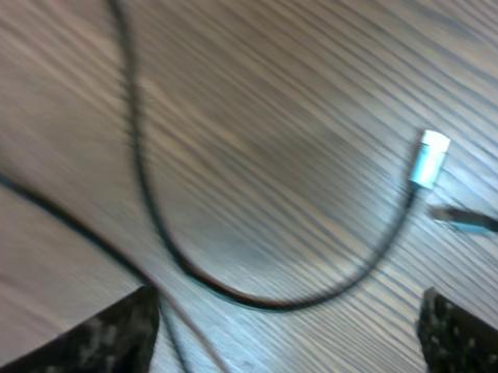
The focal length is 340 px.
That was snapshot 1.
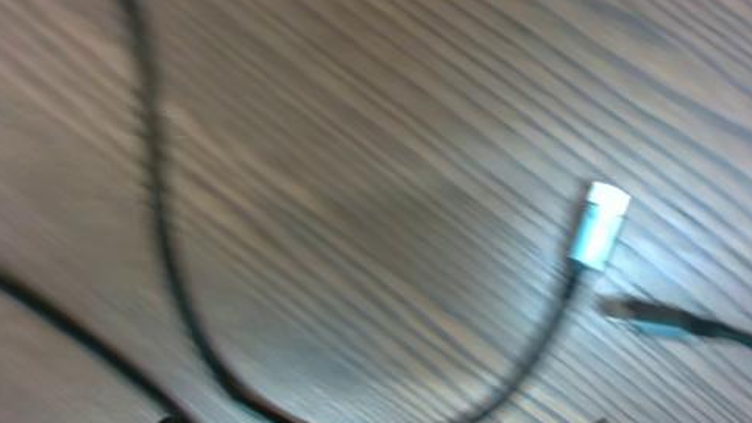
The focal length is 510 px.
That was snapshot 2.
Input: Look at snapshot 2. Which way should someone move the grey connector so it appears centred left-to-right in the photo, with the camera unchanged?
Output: Left.
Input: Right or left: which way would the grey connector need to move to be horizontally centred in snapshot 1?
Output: Left.
